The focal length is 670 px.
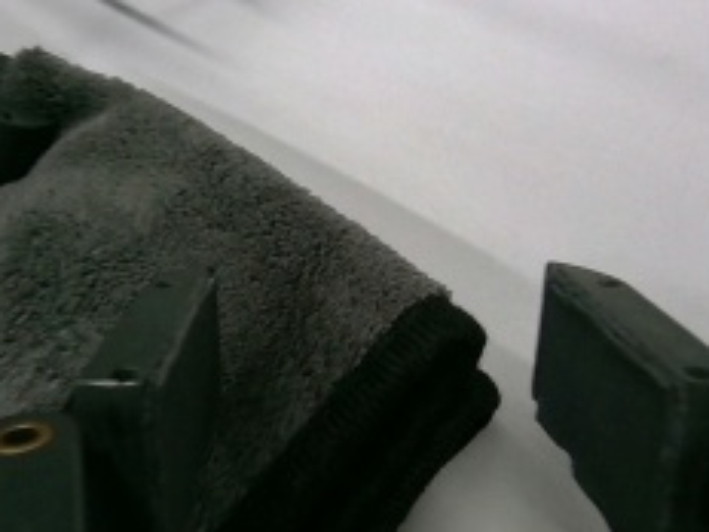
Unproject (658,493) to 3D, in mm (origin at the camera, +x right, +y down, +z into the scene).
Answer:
(32, 24, 71)

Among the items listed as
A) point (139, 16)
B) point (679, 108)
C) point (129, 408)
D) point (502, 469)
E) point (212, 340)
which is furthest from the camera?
point (139, 16)

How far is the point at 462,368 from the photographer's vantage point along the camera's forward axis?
0.10 m

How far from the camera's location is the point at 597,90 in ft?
0.52

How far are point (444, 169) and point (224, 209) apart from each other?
0.196 feet

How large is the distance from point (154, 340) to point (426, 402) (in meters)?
0.04

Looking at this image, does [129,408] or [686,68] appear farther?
[686,68]

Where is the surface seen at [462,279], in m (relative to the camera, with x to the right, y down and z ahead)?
(0.023, 0.003, 0.141)

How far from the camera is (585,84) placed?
15.9 cm

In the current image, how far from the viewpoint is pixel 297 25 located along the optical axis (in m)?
0.19

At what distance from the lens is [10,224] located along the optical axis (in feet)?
0.47

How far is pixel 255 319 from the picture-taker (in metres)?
0.10

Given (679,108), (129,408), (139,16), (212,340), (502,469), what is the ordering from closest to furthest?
(129,408) → (212,340) → (502,469) → (679,108) → (139,16)

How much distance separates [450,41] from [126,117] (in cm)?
8.5

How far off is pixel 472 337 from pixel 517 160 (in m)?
0.07

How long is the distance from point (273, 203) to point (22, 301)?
0.06m

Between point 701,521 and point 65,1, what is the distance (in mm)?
233

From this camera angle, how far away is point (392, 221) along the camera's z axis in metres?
0.15

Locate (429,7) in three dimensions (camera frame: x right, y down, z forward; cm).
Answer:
(2.0, -7.1, 18.3)

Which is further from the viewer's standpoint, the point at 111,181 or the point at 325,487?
the point at 111,181

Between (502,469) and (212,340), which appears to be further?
(502,469)

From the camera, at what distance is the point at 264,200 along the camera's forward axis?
0.11m

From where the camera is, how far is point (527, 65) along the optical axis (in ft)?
0.54
